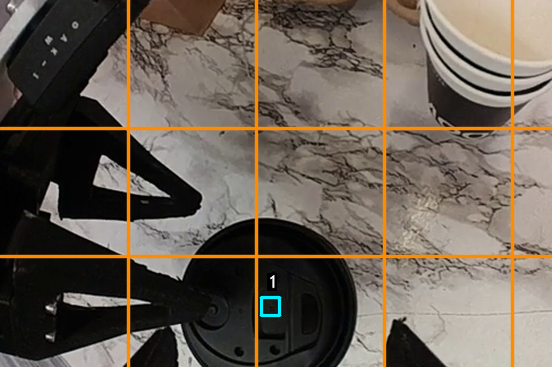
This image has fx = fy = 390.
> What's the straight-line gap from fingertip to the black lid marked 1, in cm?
7.2 cm
